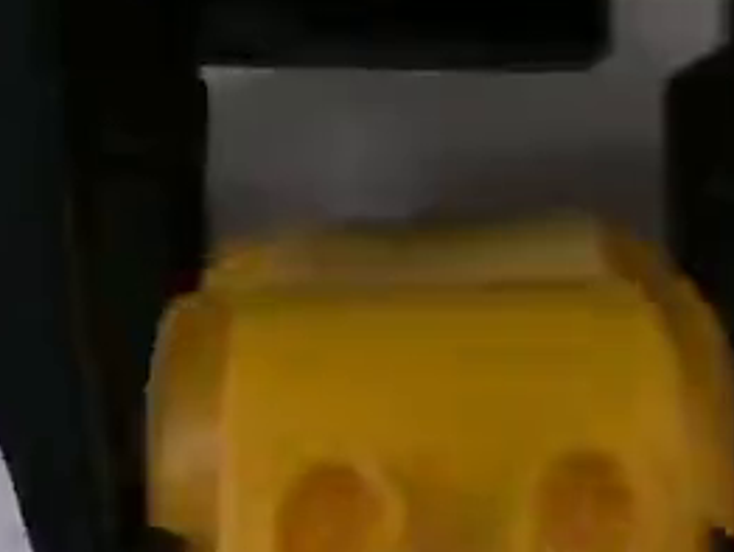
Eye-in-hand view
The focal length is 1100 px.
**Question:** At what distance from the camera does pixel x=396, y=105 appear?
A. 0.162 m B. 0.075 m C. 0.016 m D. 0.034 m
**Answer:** A

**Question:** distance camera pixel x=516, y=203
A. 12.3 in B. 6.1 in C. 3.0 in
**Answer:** B

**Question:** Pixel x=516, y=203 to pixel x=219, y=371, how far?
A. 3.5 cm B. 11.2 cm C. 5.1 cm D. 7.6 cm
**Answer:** D

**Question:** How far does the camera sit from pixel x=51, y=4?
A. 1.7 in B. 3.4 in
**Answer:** B

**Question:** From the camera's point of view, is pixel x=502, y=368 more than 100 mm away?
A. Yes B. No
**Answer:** B

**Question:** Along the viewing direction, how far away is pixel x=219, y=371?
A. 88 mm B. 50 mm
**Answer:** A

